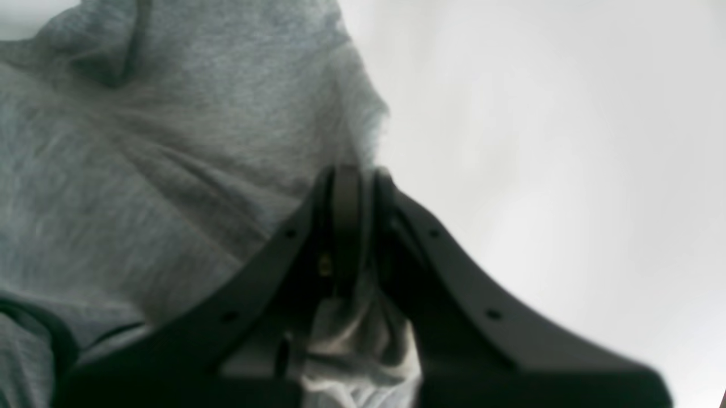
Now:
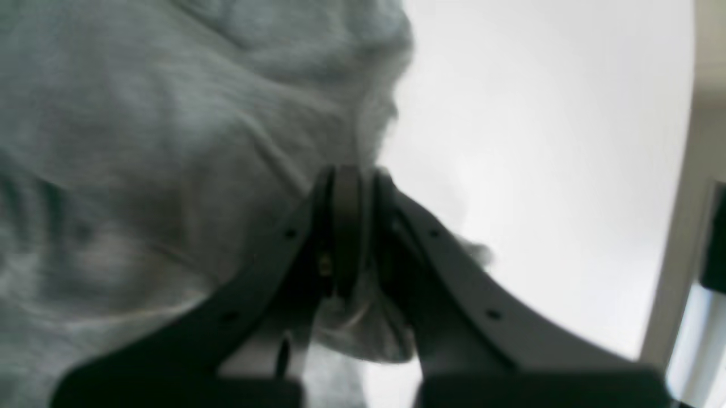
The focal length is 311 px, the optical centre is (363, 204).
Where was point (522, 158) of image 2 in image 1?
[556, 293]
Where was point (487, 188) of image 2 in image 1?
hidden
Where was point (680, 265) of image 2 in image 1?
out of view
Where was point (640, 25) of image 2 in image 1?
[698, 103]
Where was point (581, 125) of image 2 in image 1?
[636, 238]
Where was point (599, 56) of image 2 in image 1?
[647, 153]
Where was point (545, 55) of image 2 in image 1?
[569, 168]
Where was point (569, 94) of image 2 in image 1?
[611, 206]
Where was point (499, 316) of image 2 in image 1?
on the gripper
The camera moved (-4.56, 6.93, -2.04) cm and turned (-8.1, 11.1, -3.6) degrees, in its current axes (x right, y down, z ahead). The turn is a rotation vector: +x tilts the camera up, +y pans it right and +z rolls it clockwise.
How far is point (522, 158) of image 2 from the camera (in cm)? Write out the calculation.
Same point in image 1: (556, 293)
Lens distortion: small
Without the rotation = (556, 293) rotated by (8.1, -11.1, 3.6) degrees = (473, 250)
Parallax in y = 250 - 158 = 92 px
Pixels from centre = 250 - 204 = 46 px
Depth = (focal length · move down - pixels from centre · move ahead) / parallax = (311 · 6.93 - 46 · (-2.04)) / 92 = (2155.23 - (-93.84)) / 92 = 2249.07 / 92 = 24.4 cm
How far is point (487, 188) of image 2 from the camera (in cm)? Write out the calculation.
Same point in image 1: hidden, so can't triangulate
Depth ≈ 23.5 cm
